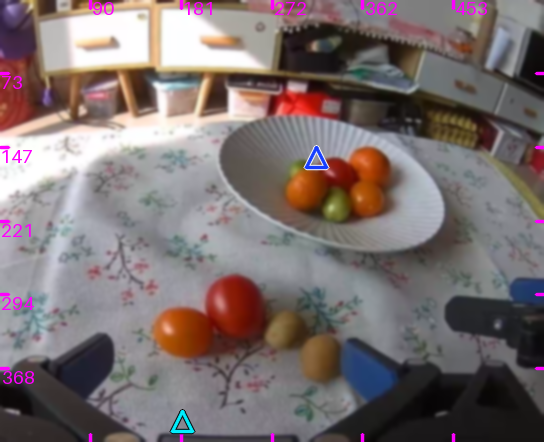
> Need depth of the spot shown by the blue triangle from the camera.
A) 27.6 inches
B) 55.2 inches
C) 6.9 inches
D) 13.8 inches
D
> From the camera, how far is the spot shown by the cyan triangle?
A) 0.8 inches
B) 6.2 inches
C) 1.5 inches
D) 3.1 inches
B
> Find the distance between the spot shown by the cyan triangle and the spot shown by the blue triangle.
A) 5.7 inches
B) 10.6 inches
B
